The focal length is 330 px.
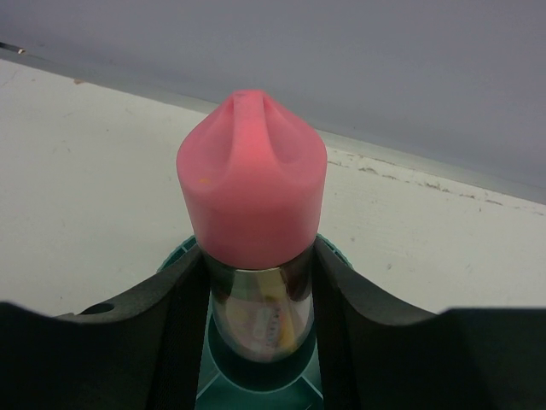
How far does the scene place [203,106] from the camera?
0.382 m

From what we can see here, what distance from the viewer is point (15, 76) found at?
352mm

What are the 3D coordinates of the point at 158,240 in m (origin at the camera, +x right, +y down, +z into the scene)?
(-0.112, 0.031, 0.309)

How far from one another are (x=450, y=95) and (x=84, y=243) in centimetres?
36.1

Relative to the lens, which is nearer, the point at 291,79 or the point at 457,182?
the point at 291,79

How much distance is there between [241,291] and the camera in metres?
0.109

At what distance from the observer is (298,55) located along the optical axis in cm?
30.3

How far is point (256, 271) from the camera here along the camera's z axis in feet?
0.327

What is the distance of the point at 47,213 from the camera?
0.306 metres

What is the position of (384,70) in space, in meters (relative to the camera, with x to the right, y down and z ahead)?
(0.095, -0.123, 0.296)

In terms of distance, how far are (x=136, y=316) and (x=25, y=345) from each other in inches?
1.10

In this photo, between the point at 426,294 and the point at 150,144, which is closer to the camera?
the point at 426,294

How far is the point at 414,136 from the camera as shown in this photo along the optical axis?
1.198ft

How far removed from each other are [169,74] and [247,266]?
335mm

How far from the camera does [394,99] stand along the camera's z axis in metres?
0.325

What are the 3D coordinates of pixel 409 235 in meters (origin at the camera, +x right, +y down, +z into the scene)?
(0.135, 0.028, 0.340)

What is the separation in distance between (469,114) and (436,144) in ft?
0.182

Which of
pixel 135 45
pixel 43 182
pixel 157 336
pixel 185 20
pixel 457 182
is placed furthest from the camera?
pixel 457 182

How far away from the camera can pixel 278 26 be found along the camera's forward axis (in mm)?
279

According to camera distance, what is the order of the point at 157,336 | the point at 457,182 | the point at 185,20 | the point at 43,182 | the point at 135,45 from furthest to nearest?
the point at 457,182
the point at 135,45
the point at 43,182
the point at 185,20
the point at 157,336

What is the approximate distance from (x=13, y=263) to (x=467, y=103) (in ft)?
1.424

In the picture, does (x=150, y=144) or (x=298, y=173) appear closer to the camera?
(x=298, y=173)

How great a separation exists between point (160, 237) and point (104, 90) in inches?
7.17
